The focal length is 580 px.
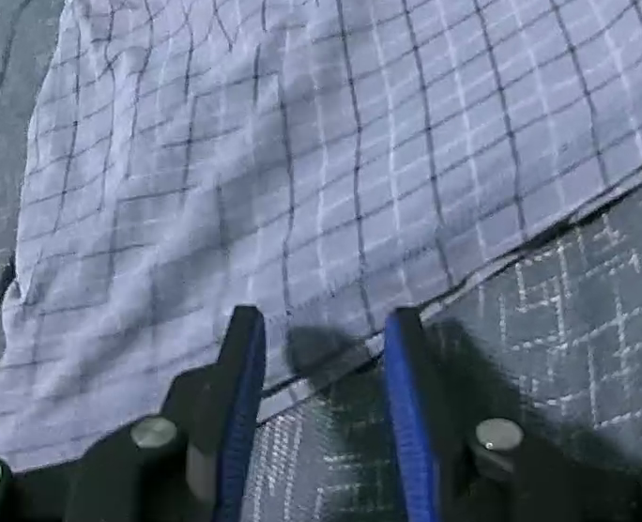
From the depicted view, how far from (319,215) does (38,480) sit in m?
0.092

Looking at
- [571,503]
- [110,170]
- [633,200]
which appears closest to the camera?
[571,503]

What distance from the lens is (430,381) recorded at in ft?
0.316

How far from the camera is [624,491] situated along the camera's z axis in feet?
0.244

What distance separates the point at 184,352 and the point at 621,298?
10.7 cm

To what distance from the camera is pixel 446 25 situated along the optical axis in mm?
145

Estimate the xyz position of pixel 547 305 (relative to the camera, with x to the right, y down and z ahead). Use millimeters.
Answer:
(46, 10, 111)

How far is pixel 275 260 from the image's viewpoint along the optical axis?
0.146 meters

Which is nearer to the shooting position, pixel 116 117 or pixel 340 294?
pixel 340 294

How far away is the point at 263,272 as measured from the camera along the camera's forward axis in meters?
0.147

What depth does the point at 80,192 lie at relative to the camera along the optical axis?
18.7 centimetres

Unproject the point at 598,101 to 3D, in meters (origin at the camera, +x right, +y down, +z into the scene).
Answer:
(0.062, -0.034, 0.115)

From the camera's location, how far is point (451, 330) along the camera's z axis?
122 millimetres

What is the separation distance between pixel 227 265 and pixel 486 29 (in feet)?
0.306

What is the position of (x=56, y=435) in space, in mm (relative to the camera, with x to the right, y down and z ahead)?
(-82, 57, 163)

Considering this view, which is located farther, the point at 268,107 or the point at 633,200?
the point at 268,107

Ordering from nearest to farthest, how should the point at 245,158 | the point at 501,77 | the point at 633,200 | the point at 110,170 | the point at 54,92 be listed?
the point at 633,200 < the point at 501,77 < the point at 245,158 < the point at 110,170 < the point at 54,92

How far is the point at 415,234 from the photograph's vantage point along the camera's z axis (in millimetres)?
129

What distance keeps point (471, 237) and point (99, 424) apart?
11.5 centimetres

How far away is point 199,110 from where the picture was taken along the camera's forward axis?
179 millimetres

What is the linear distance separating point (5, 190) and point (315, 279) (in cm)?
19.4

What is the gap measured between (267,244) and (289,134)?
32 millimetres

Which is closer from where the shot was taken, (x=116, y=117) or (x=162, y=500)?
(x=162, y=500)
